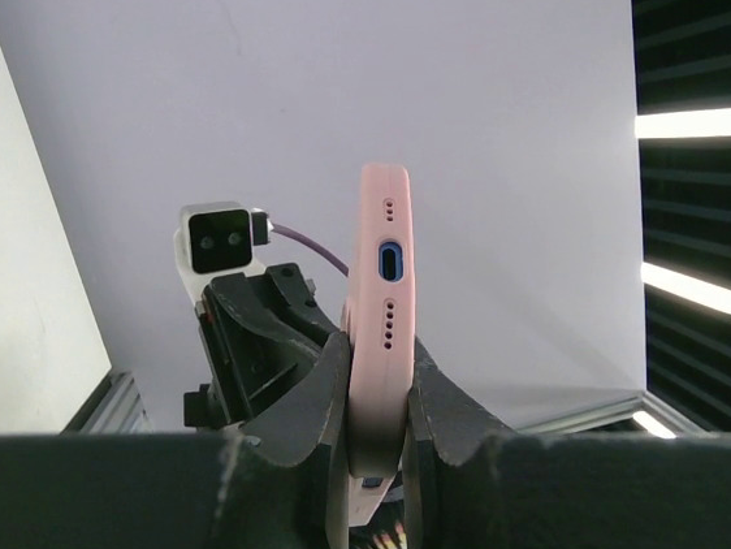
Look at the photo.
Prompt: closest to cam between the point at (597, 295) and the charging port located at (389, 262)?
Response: The charging port located at (389, 262).

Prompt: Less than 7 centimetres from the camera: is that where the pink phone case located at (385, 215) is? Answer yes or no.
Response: No.

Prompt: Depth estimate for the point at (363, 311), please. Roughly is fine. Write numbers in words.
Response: Eleven centimetres.

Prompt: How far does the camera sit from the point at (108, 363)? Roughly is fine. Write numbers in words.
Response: Seventy-seven centimetres.

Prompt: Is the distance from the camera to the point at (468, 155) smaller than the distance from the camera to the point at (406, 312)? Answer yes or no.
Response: No.

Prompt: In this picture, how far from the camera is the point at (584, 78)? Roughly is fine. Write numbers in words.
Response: Eighty-one centimetres.

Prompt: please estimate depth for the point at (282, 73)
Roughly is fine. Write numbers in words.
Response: Seventy-six centimetres.

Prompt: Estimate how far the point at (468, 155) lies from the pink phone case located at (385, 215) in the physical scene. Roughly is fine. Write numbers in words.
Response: Seventy-four centimetres.

